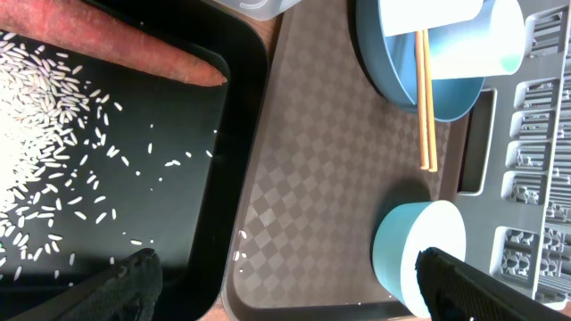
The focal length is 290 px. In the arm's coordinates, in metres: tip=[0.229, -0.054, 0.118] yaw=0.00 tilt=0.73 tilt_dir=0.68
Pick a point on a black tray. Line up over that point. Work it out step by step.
Black tray: pixel (163, 214)
Where the gripper would land: (183, 206)
Error right in the picture ≈ -0.013 m
Error up in the picture ≈ -0.004 m
Picture right, in the arm's axes = (cos(yaw), sin(yaw)) = (cos(0.00), sin(0.00)) = (1.000, 0.000)
Picture up, in the arm's axes = (-sin(yaw), cos(yaw)) = (0.000, 1.000)
Move = error right * picture right + error up * picture up = -0.013 * (1.000, 0.000) + (-0.004) * (0.000, 1.000) = (-0.013, -0.004) m
New position = tip + move = (0.229, -0.054) + (-0.013, -0.004) = (0.216, -0.058) m
Distance to move = sqrt((-0.013)^2 + (-0.004)^2) = 0.014 m
Lined up before the move (within 0.02 m)? 0.014 < 0.02, so yes
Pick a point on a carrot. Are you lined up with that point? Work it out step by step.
Carrot: pixel (66, 23)
Where the gripper would land: (183, 206)
Error right in the picture ≈ -0.062 m
Error up in the picture ≈ 0.099 m
Picture right, in the arm's axes = (cos(yaw), sin(yaw)) = (cos(0.00), sin(0.00)) = (1.000, 0.000)
Picture up, in the arm's axes = (-sin(yaw), cos(yaw)) = (0.000, 1.000)
Move = error right * picture right + error up * picture up = -0.062 * (1.000, 0.000) + 0.099 * (0.000, 1.000) = (-0.062, 0.099) m
New position = tip + move = (0.229, -0.054) + (-0.062, 0.099) = (0.167, 0.045) m
Distance to move = sqrt((-0.062)^2 + 0.099^2) = 0.117 m
Lined up (within 0.02 m)? 0.117 >= 0.02, so no
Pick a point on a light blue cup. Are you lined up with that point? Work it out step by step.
Light blue cup: pixel (421, 226)
Where the gripper would land: (183, 206)
Error right in the picture ≈ 0.207 m
Error up in the picture ≈ -0.032 m
Picture right, in the arm's axes = (cos(yaw), sin(yaw)) = (cos(0.00), sin(0.00)) = (1.000, 0.000)
Picture up, in the arm's axes = (-sin(yaw), cos(yaw)) = (0.000, 1.000)
Move = error right * picture right + error up * picture up = 0.207 * (1.000, 0.000) + (-0.032) * (0.000, 1.000) = (0.207, -0.032) m
New position = tip + move = (0.229, -0.054) + (0.207, -0.032) = (0.436, -0.086) m
Distance to move = sqrt(0.207^2 + (-0.032)^2) = 0.209 m
Lined up (within 0.02 m)? 0.209 >= 0.02, so no
